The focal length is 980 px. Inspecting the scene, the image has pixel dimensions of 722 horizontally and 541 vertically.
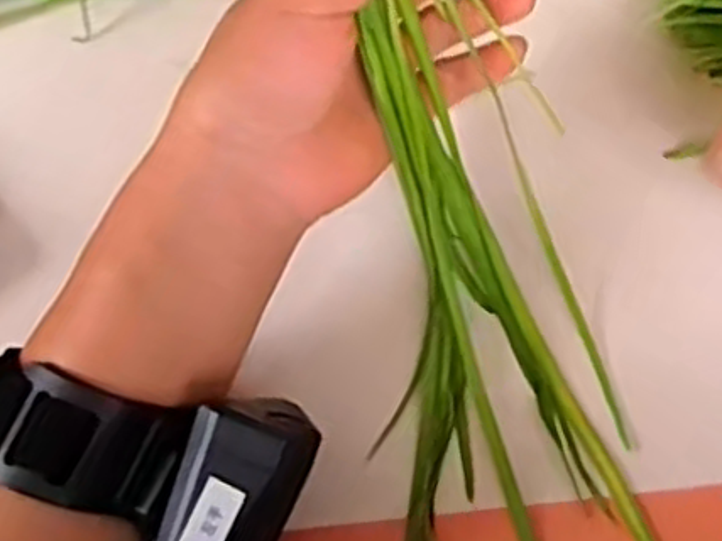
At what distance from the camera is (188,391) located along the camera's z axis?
0.34 m

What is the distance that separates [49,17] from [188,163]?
16.5 cm

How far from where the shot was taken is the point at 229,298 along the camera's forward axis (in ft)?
1.13

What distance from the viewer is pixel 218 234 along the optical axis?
0.34m

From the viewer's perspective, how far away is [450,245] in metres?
0.36

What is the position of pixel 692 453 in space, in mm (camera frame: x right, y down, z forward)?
(119, 67, 336)

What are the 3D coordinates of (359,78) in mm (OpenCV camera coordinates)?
(3, -65, 348)

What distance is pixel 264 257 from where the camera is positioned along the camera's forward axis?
347 mm

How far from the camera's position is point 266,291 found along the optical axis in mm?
354

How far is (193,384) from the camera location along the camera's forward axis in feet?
1.11

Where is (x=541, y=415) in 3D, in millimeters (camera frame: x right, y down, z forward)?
(67, 53, 352)

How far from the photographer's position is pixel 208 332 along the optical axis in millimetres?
340

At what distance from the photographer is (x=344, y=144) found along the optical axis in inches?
13.67

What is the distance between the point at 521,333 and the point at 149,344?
0.12 meters
